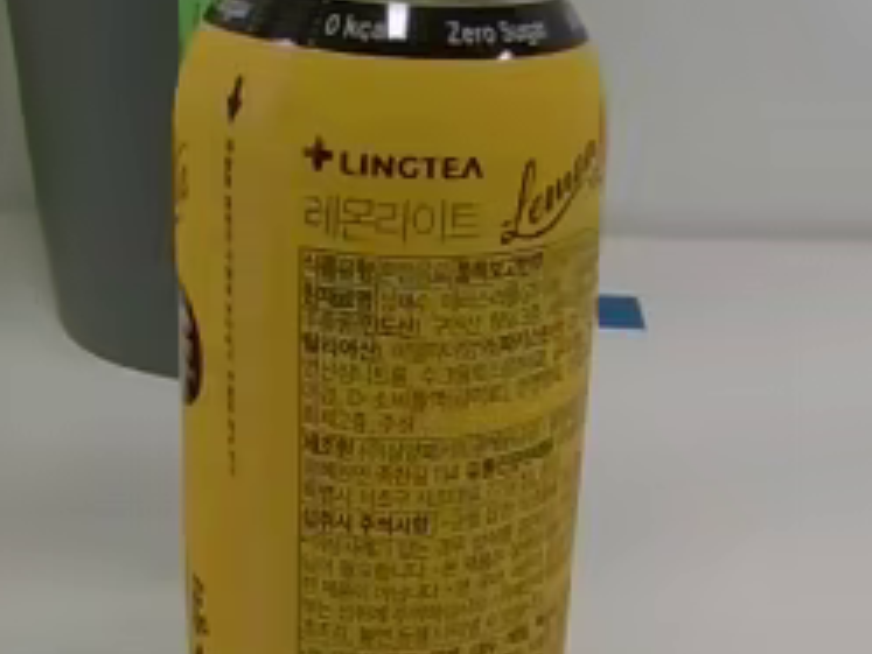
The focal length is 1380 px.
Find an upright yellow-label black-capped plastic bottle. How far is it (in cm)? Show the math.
Pixel: (379, 382)
Edge pixels: (183, 356), (590, 356)
Size in the image = 590 - 183 = 407 px
Actual size ≈ 5.9 cm
Distance = focal length × actual size / size in the image = 1380 × 5.9 / 407 = 20.0 cm
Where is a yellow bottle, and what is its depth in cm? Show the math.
Pixel: (386, 491)
Edge pixels: (183, 356), (590, 356)
Size in the image = 590 - 183 = 407 px
Actual size ≈ 5.9 cm
Distance = focal length × actual size / size in the image = 1380 × 5.9 / 407 = 20.0 cm
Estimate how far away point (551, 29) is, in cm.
18.4
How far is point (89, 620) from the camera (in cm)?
33.9
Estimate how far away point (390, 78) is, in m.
0.172
